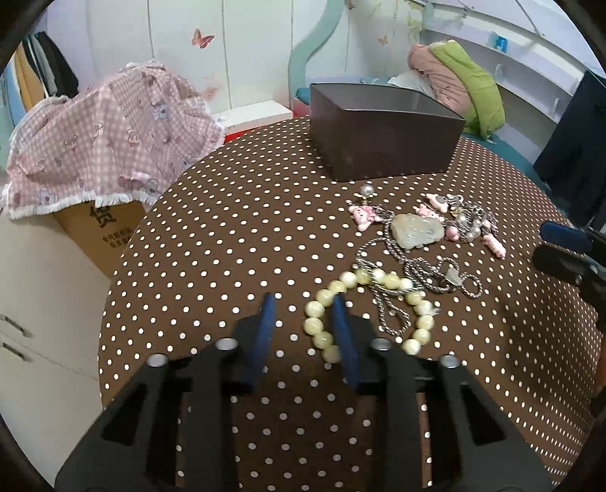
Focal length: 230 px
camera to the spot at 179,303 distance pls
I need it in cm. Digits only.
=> 12.8
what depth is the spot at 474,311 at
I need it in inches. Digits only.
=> 4.8
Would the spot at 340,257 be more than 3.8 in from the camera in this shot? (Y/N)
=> Y
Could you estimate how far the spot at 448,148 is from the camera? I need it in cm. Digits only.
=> 19.2
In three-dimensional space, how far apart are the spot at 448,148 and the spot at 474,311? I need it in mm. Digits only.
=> 165
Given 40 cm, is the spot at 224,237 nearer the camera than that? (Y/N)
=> Y
